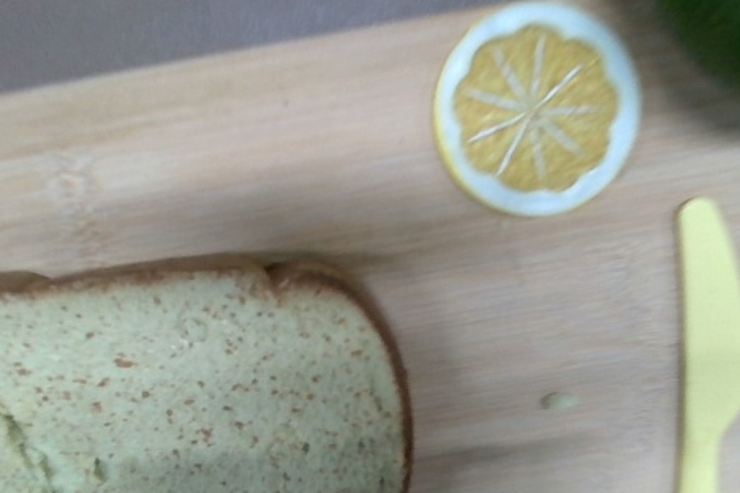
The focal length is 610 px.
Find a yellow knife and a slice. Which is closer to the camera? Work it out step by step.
Yellow knife: at (715, 321), depth ≈ 19.4 cm
Slice: at (535, 119), depth ≈ 17.3 cm
Depths: 17.3 < 19.4
Answer: slice
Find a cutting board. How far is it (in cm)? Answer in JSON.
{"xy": [293, 147], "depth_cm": 17.5}
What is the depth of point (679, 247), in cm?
18.8
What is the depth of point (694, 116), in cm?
17.7
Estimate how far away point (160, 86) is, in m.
0.169
